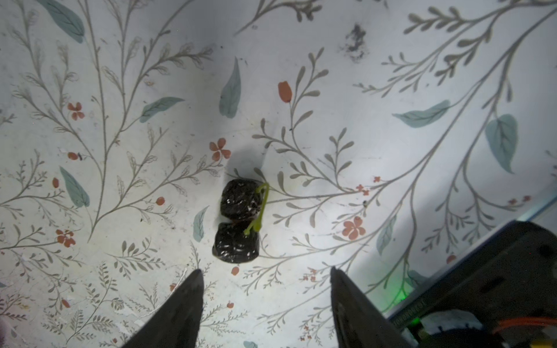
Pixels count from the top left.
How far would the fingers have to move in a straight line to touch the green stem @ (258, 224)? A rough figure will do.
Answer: 42 millimetres.
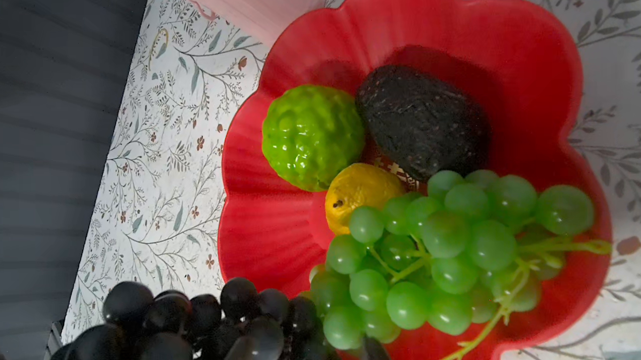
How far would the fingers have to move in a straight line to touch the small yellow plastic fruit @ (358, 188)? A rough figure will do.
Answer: 114 millimetres.
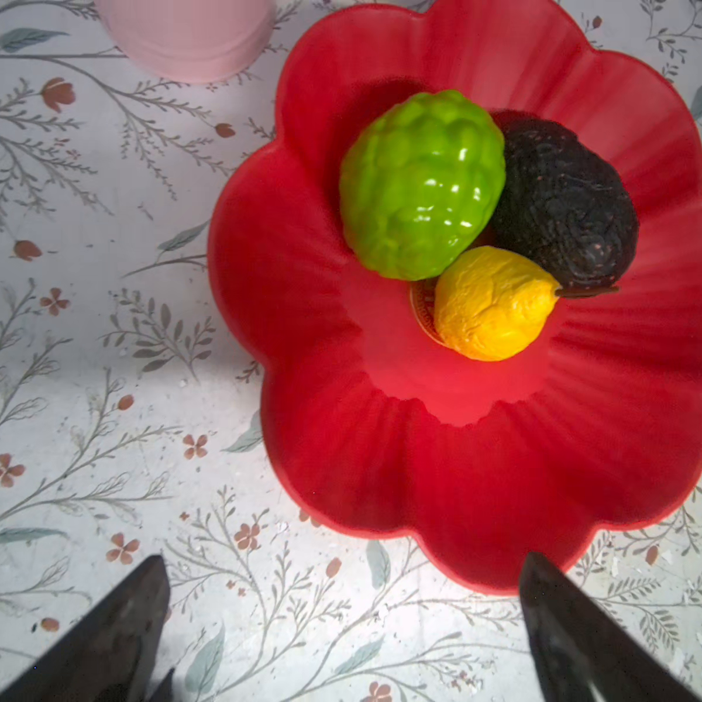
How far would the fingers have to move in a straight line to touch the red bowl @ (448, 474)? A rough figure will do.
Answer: 119 millimetres.
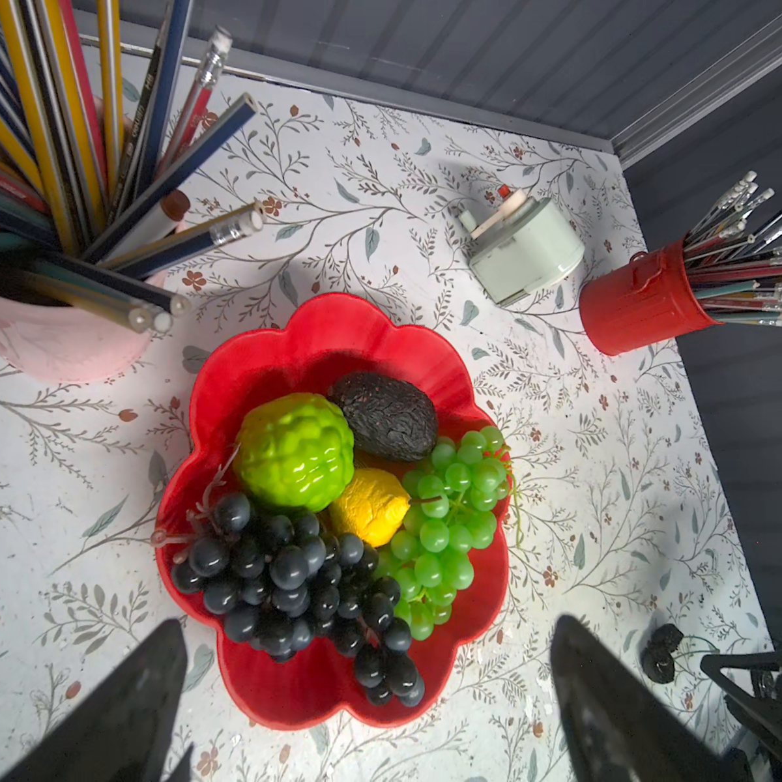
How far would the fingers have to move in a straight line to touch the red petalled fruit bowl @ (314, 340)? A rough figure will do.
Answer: 236 millimetres.
